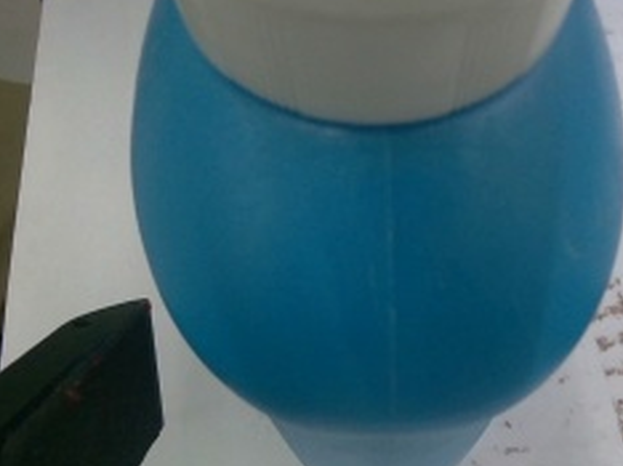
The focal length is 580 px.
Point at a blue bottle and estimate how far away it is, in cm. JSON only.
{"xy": [376, 262], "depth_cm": 4.7}
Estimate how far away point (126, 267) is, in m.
0.229
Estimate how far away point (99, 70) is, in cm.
26.7
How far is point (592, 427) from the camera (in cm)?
20.4
